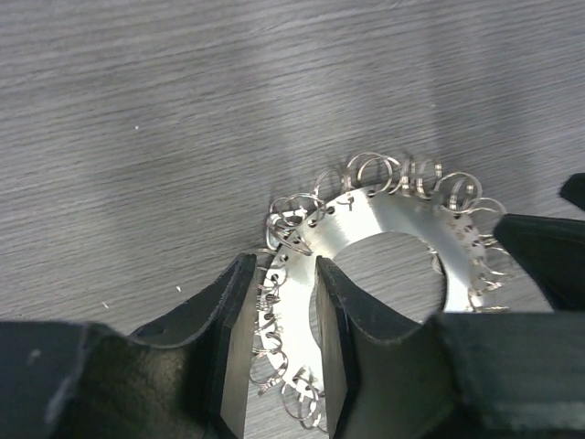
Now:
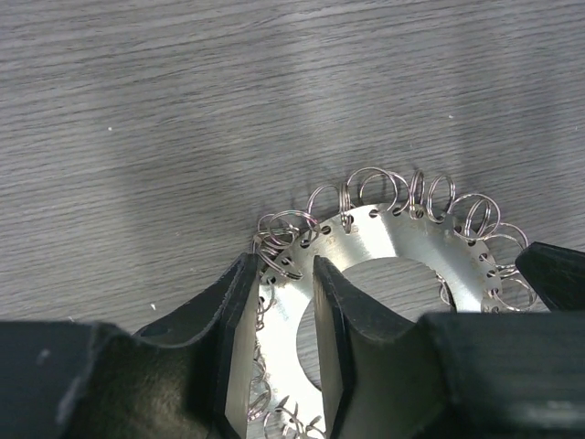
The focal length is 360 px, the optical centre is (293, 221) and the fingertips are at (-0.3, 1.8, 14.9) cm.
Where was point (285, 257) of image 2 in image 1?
[295, 237]
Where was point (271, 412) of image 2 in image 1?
[287, 382]
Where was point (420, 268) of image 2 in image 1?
[413, 242]
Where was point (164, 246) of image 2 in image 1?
[187, 232]
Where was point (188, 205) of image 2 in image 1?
[208, 193]
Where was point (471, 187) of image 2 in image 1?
[454, 167]
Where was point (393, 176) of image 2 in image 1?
[387, 160]
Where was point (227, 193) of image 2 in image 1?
[242, 181]
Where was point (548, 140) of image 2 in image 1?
[517, 123]
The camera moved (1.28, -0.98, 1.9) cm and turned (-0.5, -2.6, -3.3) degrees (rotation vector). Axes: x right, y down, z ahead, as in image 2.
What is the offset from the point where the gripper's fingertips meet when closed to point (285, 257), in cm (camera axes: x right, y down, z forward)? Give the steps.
In image 1: (295, 237)
Lens distortion: small
Corrected for the turn = (295, 237) rotated by (0.5, 2.6, 3.3) degrees = (311, 234)
Shift in x = 311 - 285 = 26 px
Pixels from centre = 311 - 293 = 18 px
Depth = (focal length × move right - pixels from centre × move ahead) / shift = (360 × 1.28 - 18 × 1.9) / 26 = (460.8 - 34.2) / 26 = 426.6 / 26 = 16.4 cm
Right of the camera = (x - centre x) × depth / focal length = (285 - 293) × 16.4 / 360 = -0.4 cm
Down from the camera = (y - centre y) × depth / focal length = (257 - 221) × 16.4 / 360 = 1.6 cm
Offset = (right, down, depth) - fingertips = (-0.4, 1.6, 16.4) - (-0.3, 1.8, 14.9) = (-0.1, -0.2, 1.5) cm
Between the fingers? maybe
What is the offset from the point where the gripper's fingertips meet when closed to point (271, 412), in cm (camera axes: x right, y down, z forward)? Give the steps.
In image 1: (287, 382)
Lens distortion: small
Corrected for the turn = (287, 382) rotated by (0.5, 2.6, 3.3) degrees = (294, 378)
Shift in y = 378 - 412 = -34 px
Pixels from centre = 378 - 221 = 157 px
Depth = (focal length × move down - pixels from centre × move ahead) / shift = (360 × (-0.98) - 157 × 1.9) / (-34) = (-352.8 - 298.3) / (-34) = -651.1 / (-34) = 19.2 cm
Right of the camera = (x - centre x) × depth / focal length = (271 - 293) × 19.2 / 360 = -1.2 cm
Down from the camera = (y - centre y) × depth / focal length = (412 - 221) × 19.2 / 360 = 10.2 cm
Offset = (right, down, depth) - fingertips = (-1.2, 10.2, 19.2) - (-0.3, 1.8, 14.9) = (-0.9, 8.4, 4.3) cm
Between the fingers? no
